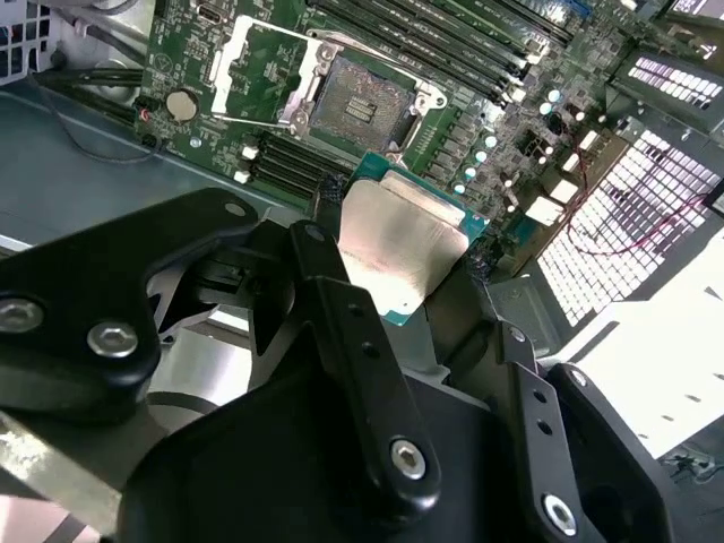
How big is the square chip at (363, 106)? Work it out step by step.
Actual span ≈ 5.8 cm
Edges: (322, 90), (401, 122)
Span in the image = √((401 − 322)² + (122 − 90)²) = 85 px
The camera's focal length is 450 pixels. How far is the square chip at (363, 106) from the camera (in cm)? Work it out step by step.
Depth = focal length × actual span / span in the image = 450 × 5.8 / 85 = 30.7 cm
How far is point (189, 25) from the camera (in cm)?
28.3
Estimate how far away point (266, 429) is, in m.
0.065
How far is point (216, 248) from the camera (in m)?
0.096
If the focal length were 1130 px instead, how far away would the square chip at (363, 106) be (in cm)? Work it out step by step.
Depth = focal length × actual span / span in the image = 1130 × 5.8 / 85 = 77.1 cm
